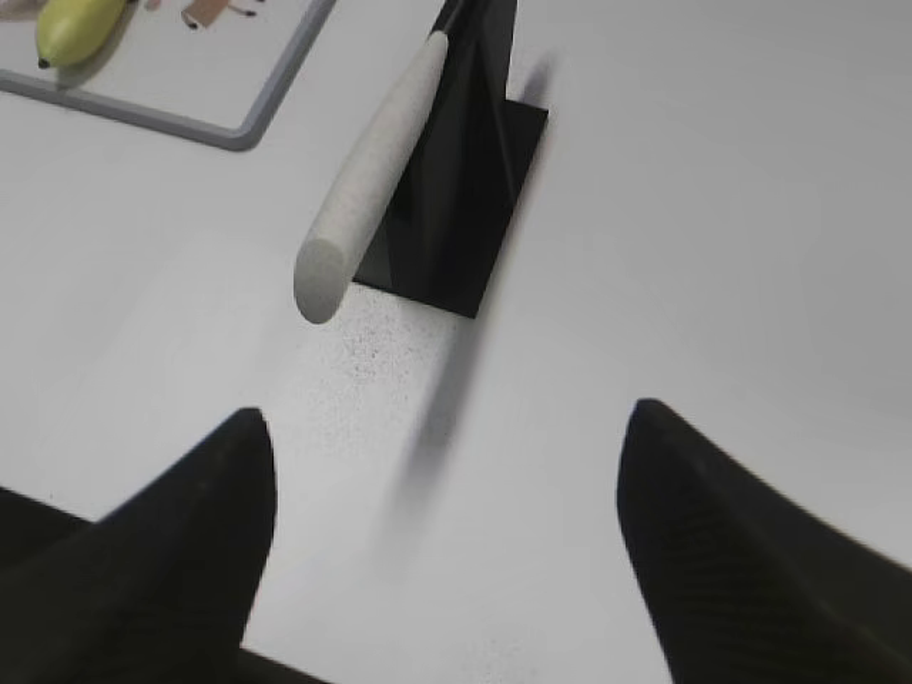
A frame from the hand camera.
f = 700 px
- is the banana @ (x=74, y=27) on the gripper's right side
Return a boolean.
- False
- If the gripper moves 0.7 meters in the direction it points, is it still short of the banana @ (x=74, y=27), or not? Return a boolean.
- False
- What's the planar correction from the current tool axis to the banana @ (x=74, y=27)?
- 0.222 meters left and 0.056 meters up
